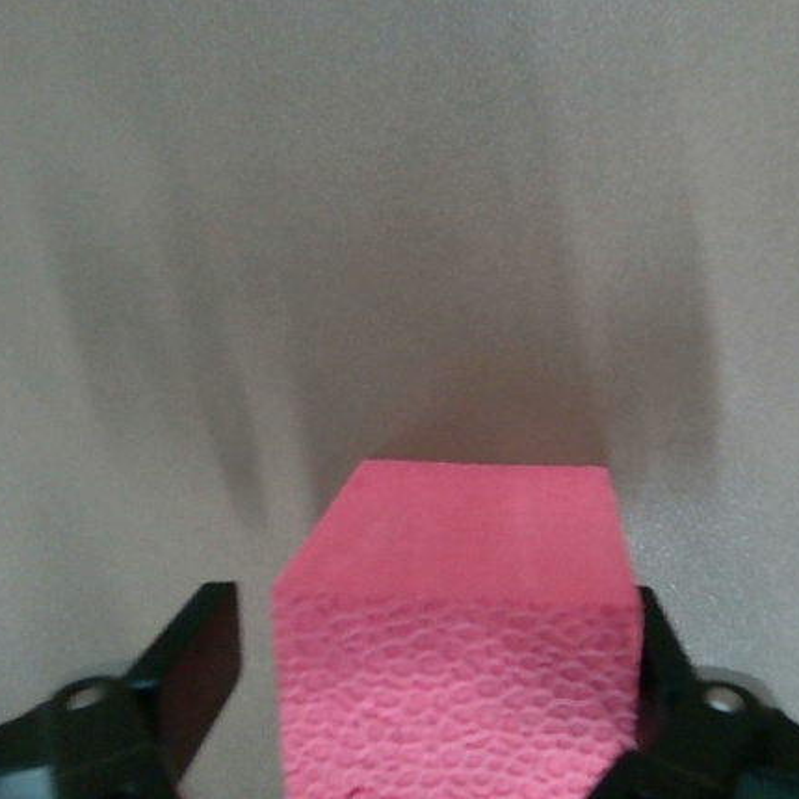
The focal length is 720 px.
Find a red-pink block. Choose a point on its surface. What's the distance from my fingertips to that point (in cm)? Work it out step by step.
Where the fingertips would meet: at (427, 633), depth: about 16.4 cm
Red-pink block: at (456, 608), depth: about 11.4 cm
Ahead = object depth - fingertip depth = 11.4 - 16.4 = -5.0 cm
Right of the fingertips: about 0.8 cm
Down from the fingertips: about -2.3 cm
Total distance = sqrt(ahead^2 + right^2 + down^2) = sqrt((-5.0)^2 + 0.8^2 + (-2.3)^2) = 5.6 cm
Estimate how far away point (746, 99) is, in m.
0.150
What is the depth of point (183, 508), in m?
0.182
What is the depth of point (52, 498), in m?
0.185
